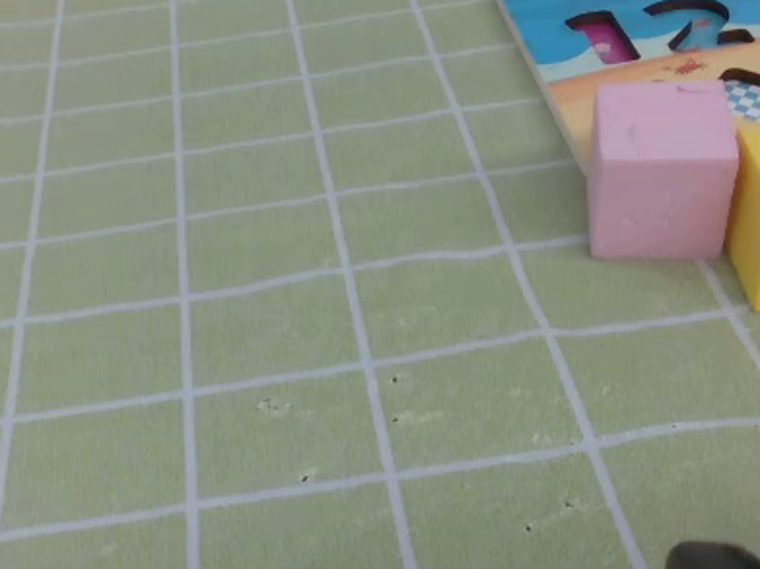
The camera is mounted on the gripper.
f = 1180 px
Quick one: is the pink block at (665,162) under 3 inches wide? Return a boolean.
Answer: True
